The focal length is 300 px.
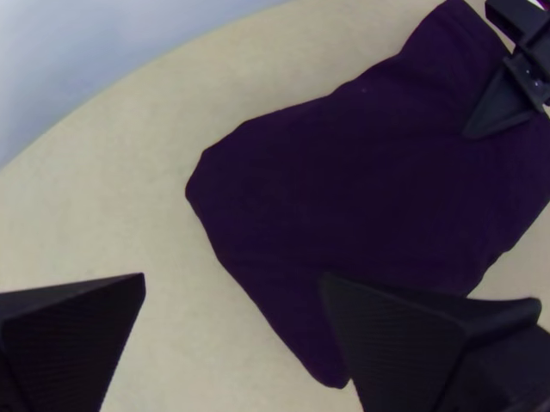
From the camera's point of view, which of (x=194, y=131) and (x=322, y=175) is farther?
(x=194, y=131)

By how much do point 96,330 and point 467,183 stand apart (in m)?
0.266

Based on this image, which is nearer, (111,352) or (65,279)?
(111,352)

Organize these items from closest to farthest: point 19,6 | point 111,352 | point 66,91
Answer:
point 111,352
point 19,6
point 66,91

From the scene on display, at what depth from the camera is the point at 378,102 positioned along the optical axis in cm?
24.4

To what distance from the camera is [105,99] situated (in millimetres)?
283

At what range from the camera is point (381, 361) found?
7.1 centimetres

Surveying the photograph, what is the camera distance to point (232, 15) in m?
0.360

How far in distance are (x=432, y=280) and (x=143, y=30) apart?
42.1 centimetres

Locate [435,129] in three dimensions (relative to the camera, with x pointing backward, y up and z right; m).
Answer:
(-0.230, 0.066, 0.144)

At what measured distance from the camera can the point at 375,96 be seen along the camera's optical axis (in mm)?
246

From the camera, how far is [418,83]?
9.65 inches

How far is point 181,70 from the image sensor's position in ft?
0.927

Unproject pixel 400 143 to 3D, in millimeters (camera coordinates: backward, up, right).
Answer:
(-229, 51, 106)

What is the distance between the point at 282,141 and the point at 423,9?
10.91 inches

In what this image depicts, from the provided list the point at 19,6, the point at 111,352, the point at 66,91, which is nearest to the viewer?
the point at 111,352

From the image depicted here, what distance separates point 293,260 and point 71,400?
0.188m

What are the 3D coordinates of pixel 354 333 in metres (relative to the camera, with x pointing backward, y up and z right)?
(-0.086, -0.040, 0.026)

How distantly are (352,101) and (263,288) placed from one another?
0.585ft

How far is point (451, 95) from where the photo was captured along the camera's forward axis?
0.790ft

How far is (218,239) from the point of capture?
0.238 metres

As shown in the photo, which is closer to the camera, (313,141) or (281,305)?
(281,305)

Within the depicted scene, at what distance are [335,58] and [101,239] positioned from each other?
11.58 inches
